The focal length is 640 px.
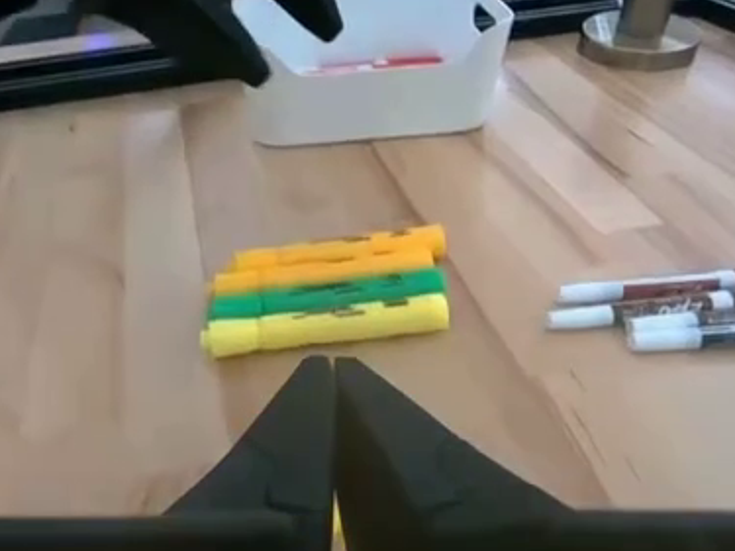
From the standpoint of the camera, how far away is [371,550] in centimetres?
7.9

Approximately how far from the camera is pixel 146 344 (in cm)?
31.1

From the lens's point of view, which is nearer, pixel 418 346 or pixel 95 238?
pixel 418 346

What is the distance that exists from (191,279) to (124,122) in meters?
0.224

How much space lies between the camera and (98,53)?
56.2cm

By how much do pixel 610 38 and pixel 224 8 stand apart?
1.524ft

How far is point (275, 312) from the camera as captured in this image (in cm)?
31.0

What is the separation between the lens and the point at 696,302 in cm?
33.5

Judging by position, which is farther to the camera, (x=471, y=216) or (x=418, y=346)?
(x=471, y=216)

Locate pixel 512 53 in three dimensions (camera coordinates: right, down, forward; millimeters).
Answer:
(131, -205, 613)

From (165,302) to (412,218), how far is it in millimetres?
159

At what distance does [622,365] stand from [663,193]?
0.540 feet

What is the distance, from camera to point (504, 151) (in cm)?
46.8

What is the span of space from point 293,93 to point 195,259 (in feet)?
0.478

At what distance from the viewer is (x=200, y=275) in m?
0.353

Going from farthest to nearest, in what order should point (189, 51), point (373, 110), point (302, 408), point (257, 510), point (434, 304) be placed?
point (373, 110), point (434, 304), point (189, 51), point (302, 408), point (257, 510)

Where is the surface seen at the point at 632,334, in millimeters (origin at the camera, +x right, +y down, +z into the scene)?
(123, 28, 321)

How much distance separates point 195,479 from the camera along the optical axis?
252mm

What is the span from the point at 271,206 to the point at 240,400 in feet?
0.530

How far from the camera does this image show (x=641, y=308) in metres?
0.336

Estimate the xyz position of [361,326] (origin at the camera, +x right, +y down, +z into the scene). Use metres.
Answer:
(-0.004, 0.025, 0.310)

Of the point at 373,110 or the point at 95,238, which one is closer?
the point at 95,238

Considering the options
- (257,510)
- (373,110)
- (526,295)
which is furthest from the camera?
(373,110)
